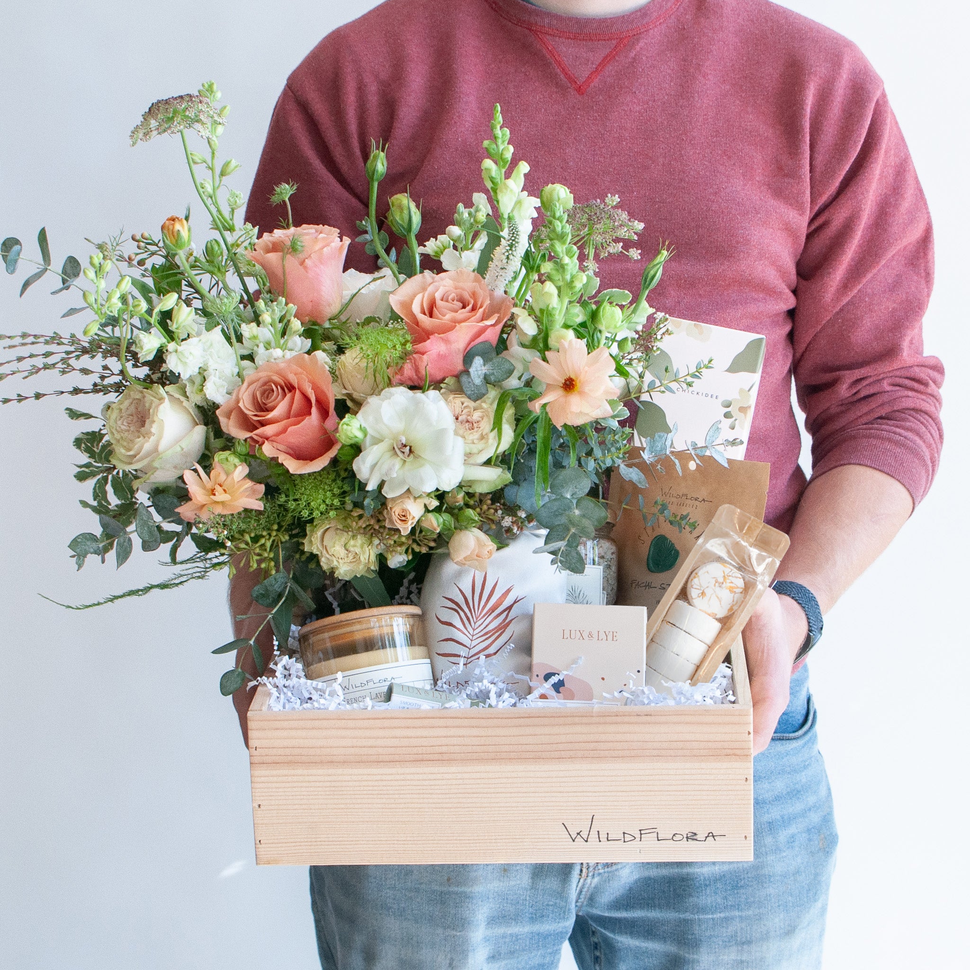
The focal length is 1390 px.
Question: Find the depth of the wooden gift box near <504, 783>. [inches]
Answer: 34 inches

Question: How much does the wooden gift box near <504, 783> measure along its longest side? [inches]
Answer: 12 inches

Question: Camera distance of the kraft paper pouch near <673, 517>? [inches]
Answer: 38 inches

